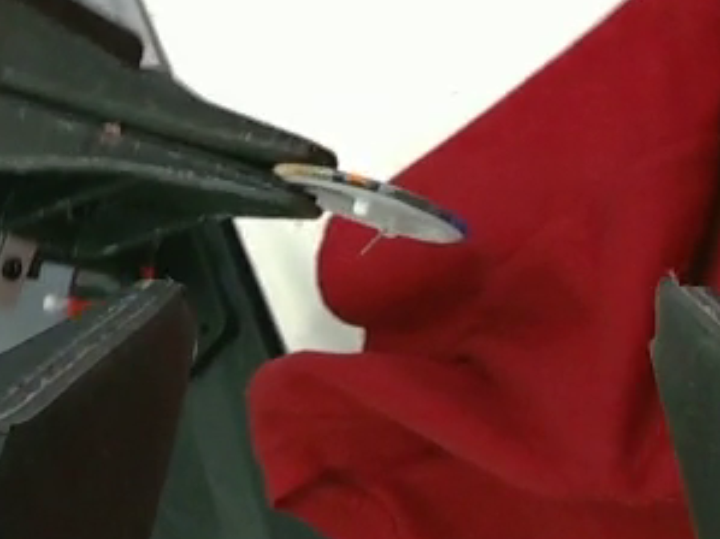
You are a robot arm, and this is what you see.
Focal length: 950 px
camera-nearest of the point at (465, 480) and the point at (131, 179): the point at (131, 179)
estimated depth of the point at (364, 261): 39.8 centimetres
the point at (78, 506) distance to camera: 11.3 centimetres
line length the point at (502, 458) to the point at (364, 261): 13.6 centimetres
